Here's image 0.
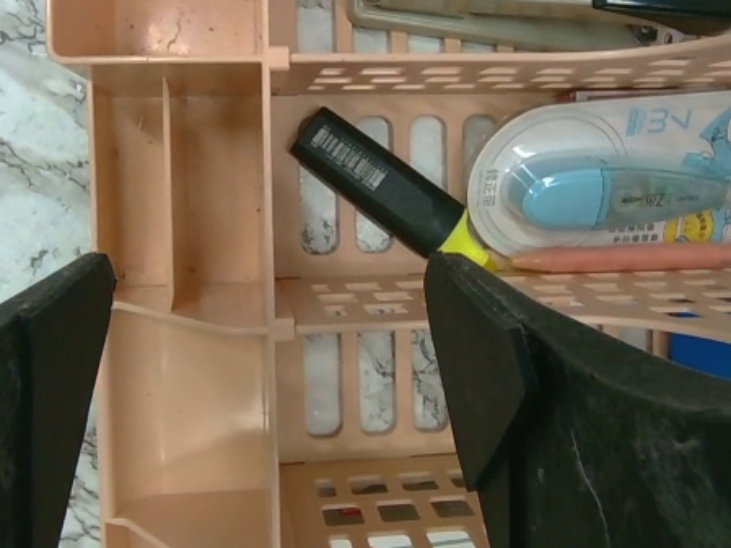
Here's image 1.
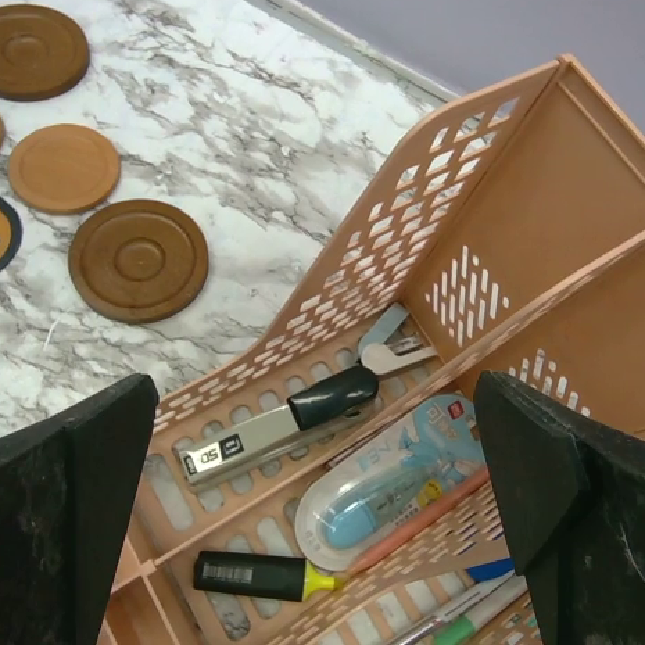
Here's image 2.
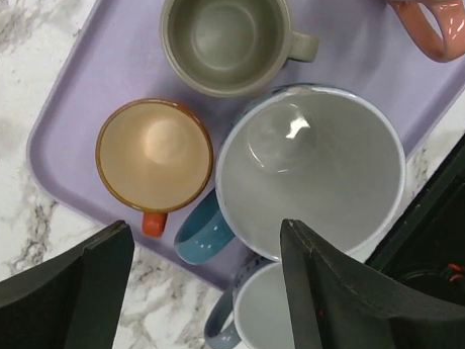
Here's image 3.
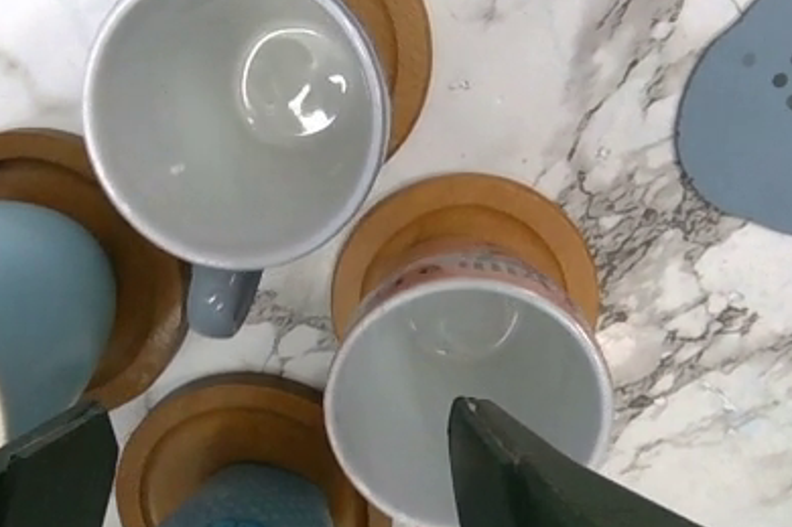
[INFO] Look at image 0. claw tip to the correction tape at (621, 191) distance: 0.17 m
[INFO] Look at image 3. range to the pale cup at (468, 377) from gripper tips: 0.13 m
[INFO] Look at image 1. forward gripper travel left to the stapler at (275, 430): 0.09 m
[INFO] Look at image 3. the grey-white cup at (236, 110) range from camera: 0.25 m
